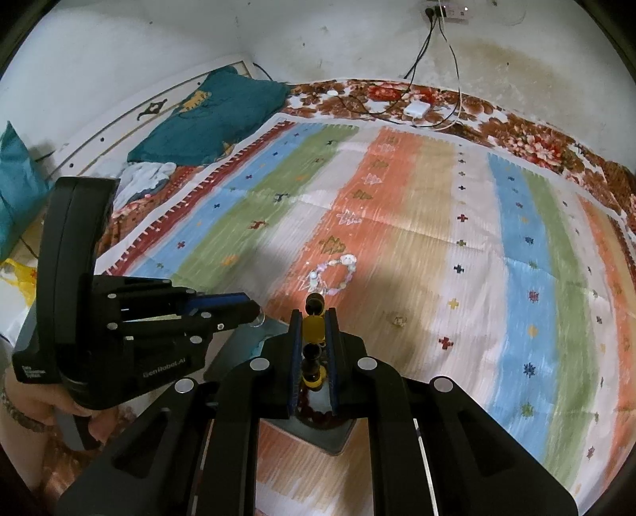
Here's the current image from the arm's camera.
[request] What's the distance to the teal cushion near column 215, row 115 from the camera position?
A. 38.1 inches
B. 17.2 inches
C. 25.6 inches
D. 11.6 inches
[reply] C.
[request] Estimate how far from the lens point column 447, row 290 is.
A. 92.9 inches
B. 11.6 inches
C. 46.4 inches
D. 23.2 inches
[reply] B.
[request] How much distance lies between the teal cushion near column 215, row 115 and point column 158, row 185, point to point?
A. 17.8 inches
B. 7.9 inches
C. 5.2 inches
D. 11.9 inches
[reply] D.
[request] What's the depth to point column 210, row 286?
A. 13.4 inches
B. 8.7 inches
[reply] A.
